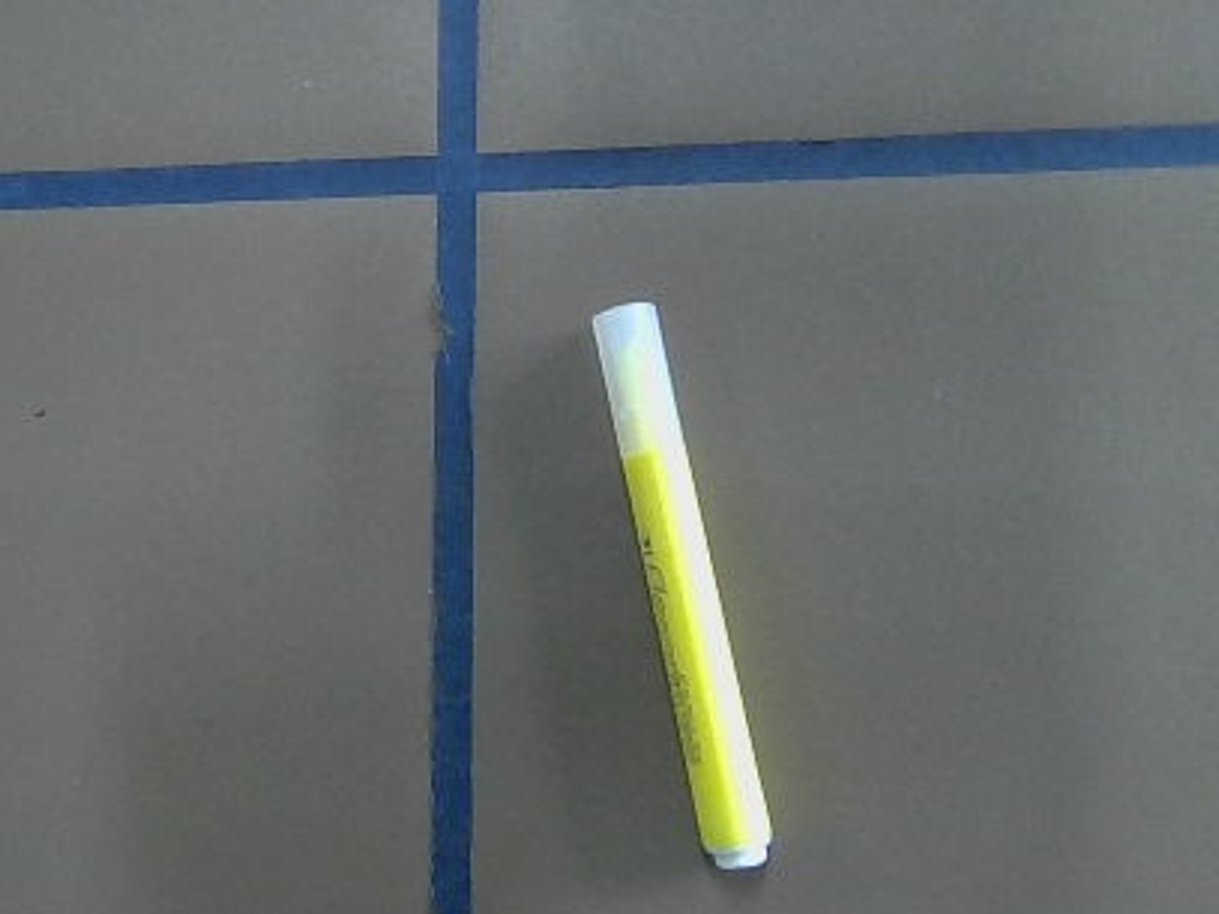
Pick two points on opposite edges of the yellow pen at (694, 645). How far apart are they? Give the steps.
True size ≈ 13.3 cm
Endpoints: (619, 306), (744, 867)
Size in pixels = √((744 − 619)² + (867 − 306)²) = 575 px
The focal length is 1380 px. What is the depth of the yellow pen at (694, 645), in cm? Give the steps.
Depth = focal length × true size / size in pixels = 1380 × 13.3 / 575 = 31.9 cm
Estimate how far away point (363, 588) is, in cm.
34.6
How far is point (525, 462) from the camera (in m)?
0.344
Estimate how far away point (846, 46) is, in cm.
34.2
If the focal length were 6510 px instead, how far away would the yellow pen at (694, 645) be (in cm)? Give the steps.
Depth = focal length × true size / size in pixels = 6510 × 13.3 / 575 = 150.6 cm
